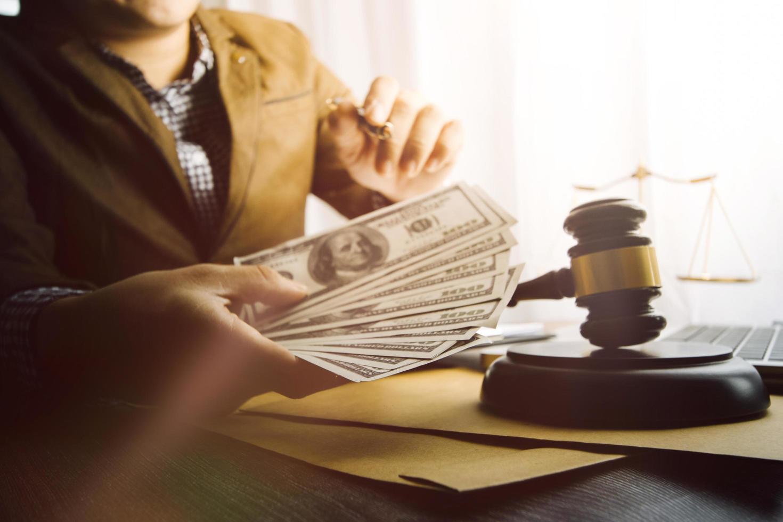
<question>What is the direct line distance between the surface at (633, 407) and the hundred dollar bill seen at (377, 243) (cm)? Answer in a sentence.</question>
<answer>The segment joining the surface at (633, 407) and the hundred dollar bill seen at (377, 243) has a length of 18.9 centimeters.</answer>
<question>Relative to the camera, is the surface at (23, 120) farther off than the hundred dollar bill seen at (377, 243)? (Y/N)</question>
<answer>Y</answer>
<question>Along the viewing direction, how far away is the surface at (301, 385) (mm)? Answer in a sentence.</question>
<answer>The camera is separated from the surface at (301, 385) by 227 millimeters.</answer>
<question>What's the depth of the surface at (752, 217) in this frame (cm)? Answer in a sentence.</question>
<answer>In this image, the depth of the surface at (752, 217) is roughly 50.0 centimeters.</answer>
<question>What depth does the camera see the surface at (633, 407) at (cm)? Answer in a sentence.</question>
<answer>The camera is separated from the surface at (633, 407) by 19.8 centimeters.</answer>
